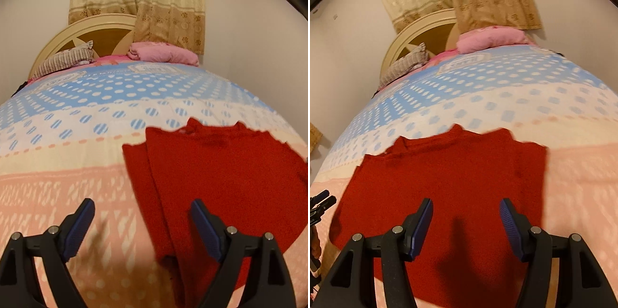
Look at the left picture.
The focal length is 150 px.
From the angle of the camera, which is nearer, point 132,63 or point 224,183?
point 224,183

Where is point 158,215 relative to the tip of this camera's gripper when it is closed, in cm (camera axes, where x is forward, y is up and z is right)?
(1.0, -2.1, 1.7)

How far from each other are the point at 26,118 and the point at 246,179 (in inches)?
21.80

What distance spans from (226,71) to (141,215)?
2.156 metres

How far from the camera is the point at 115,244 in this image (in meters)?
0.124

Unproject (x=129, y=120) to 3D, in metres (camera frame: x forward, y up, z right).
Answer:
(0.287, 0.068, -0.050)

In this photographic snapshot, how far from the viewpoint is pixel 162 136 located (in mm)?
227

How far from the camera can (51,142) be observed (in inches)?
8.98

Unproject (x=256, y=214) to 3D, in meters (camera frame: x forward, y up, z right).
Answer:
(0.137, -0.072, 0.130)

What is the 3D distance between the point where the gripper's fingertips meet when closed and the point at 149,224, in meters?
0.031

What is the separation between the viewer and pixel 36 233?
0.372ft

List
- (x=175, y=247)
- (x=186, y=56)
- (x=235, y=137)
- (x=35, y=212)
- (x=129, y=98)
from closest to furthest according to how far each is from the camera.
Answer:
(x=175, y=247), (x=35, y=212), (x=235, y=137), (x=129, y=98), (x=186, y=56)

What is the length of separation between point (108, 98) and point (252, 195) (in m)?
0.411

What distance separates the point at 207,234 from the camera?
0.258 ft

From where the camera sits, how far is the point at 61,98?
0.405 metres

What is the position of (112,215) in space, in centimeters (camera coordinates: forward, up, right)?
(14.9, -7.0, -4.6)

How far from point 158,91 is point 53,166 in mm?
379

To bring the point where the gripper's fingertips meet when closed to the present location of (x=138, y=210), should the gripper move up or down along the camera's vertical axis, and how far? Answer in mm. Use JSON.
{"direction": "down", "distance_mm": 24}

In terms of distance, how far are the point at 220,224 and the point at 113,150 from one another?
190mm

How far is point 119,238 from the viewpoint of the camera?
0.129 meters

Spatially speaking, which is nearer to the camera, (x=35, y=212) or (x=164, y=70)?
(x=35, y=212)

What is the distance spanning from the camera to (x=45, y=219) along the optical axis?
0.424ft

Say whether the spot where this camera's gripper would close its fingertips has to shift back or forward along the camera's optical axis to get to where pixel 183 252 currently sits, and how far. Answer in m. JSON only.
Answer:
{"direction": "back", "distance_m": 0.022}

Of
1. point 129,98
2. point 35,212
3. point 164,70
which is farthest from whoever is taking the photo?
point 164,70

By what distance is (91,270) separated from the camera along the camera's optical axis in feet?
0.322

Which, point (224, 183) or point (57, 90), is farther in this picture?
point (57, 90)

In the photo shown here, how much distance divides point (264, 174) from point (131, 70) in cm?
73.7
